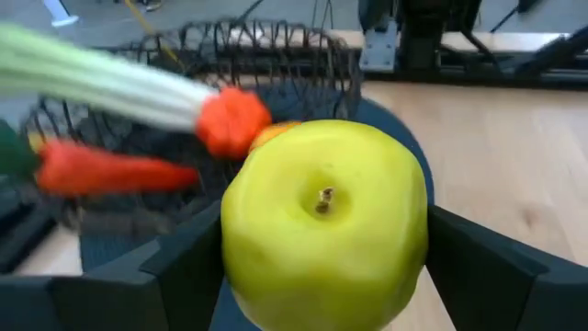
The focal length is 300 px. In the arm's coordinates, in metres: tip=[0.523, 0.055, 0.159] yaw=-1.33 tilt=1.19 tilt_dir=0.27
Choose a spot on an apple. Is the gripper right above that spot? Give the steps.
Apple: at (323, 221)
Where the gripper would land: (324, 220)
Offset right in the picture ≈ -0.001 m
Offset up in the picture ≈ -0.019 m
Picture right, in the arm's axes = (cos(yaw), sin(yaw)) = (cos(-1.33), sin(-1.33)) = (0.238, -0.971)
Picture up, in the arm's axes = (-sin(yaw), cos(yaw)) = (0.971, 0.238)
Move = offset right × picture right + offset up × picture up = -0.001 × (0.238, -0.971) + (-0.019) × (0.971, 0.238) = (-0.019, -0.004) m
New position = tip + move = (0.523, 0.055) + (-0.019, -0.004) = (0.504, 0.051) m
Distance to move = √((-0.019)² + (-0.004)²) = 0.019 m
Lined up (within 0.02 m)? 0.019 < 0.02, so yes
